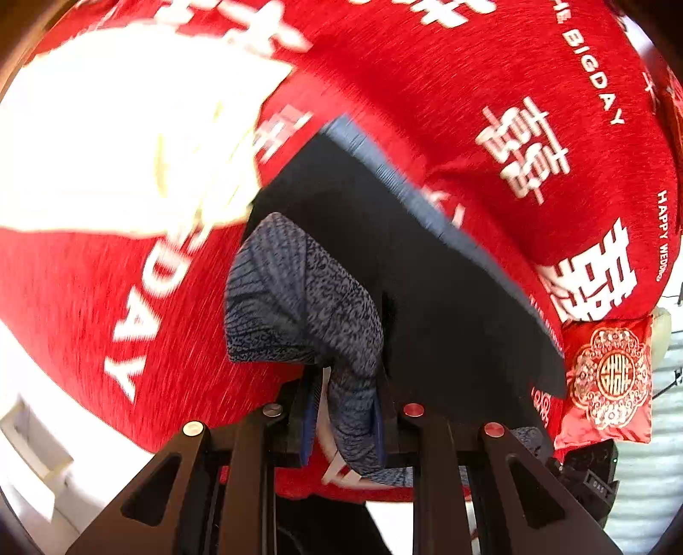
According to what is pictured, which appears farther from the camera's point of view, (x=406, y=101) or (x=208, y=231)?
(x=406, y=101)

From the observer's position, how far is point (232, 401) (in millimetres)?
159

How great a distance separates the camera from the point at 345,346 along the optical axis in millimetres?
92

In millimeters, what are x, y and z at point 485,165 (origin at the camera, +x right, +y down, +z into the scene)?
(231, -202, 349)

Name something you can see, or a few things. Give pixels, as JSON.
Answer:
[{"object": "grey patterned dark-lined pants", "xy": [298, 299]}, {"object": "red wedding-print bedspread", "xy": [427, 64]}, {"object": "cushion", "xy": [605, 379]}]

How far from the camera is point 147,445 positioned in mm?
123

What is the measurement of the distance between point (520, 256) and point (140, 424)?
0.65m

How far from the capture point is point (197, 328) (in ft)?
0.50

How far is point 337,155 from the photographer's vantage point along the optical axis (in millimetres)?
239

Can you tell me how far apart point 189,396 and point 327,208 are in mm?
183

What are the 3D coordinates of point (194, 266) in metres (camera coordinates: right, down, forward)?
(-0.100, -0.015, 0.156)

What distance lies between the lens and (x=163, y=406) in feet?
0.44

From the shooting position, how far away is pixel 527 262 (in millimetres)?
495

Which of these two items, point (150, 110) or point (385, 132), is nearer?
point (150, 110)

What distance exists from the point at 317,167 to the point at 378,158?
9.0 cm

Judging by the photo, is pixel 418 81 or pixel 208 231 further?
pixel 418 81

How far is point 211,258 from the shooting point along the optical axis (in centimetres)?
16.3

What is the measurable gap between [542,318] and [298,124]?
23.87 inches
